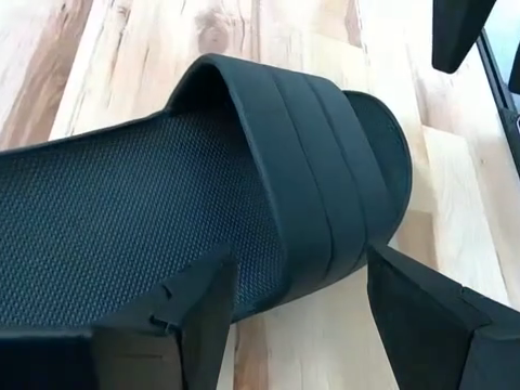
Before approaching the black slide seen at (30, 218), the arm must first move 10.0 centimetres left and 0.5 centimetres up.
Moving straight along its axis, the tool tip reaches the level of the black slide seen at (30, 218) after 2.1 centimetres.
